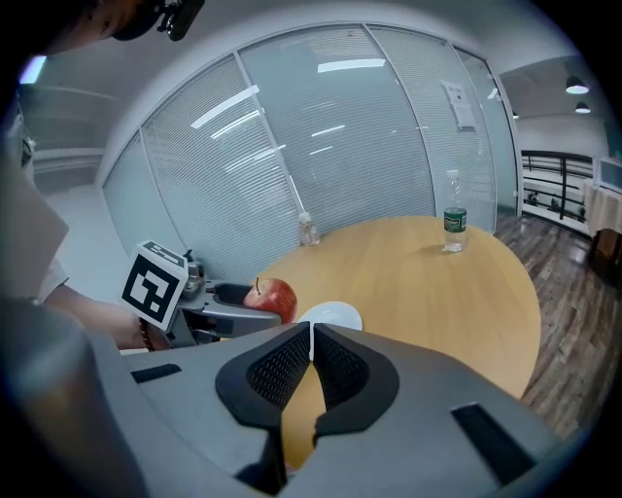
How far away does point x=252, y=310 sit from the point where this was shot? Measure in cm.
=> 15.8 centimeters
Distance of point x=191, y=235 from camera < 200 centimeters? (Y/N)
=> Y
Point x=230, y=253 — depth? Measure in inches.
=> 42.4 inches
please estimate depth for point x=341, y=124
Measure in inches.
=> 30.9 inches
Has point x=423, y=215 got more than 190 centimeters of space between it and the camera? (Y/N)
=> N
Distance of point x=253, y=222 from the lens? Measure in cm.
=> 100.2 centimeters
